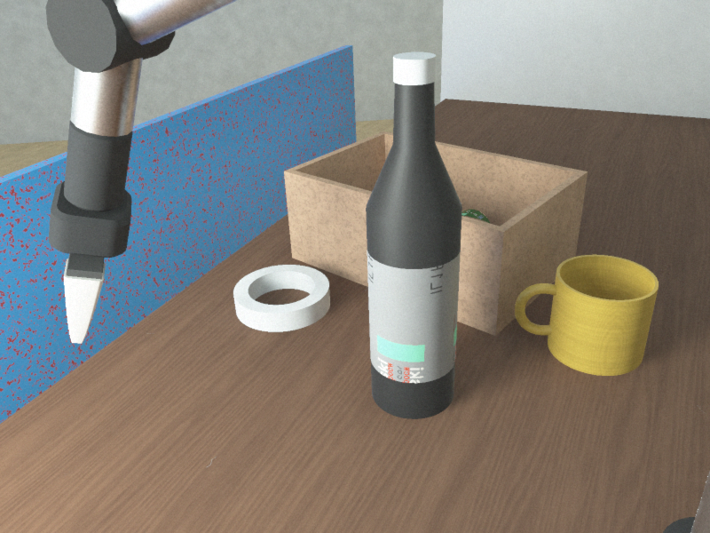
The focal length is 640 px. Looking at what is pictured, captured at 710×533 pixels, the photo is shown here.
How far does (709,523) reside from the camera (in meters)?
0.368

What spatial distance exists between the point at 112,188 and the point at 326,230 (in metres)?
0.351

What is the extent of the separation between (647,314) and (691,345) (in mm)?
99

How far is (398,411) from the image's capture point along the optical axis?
560 mm

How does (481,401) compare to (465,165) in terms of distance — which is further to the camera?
(465,165)

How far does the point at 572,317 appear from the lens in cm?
59.3

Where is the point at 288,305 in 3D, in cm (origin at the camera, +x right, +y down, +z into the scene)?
(-7.2, 4.2, 69.0)

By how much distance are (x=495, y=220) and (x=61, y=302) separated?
2.070ft

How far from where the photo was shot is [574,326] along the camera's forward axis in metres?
0.595

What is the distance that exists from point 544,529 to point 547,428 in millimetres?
106

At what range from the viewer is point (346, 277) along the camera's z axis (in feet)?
2.574

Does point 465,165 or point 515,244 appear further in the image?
point 465,165

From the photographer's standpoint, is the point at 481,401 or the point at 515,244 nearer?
the point at 481,401

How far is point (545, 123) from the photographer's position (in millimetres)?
1329

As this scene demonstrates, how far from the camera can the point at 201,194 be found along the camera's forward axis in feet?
3.862

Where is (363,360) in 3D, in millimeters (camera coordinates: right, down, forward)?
(8, 94, 638)

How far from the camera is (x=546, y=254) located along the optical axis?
71.4 centimetres
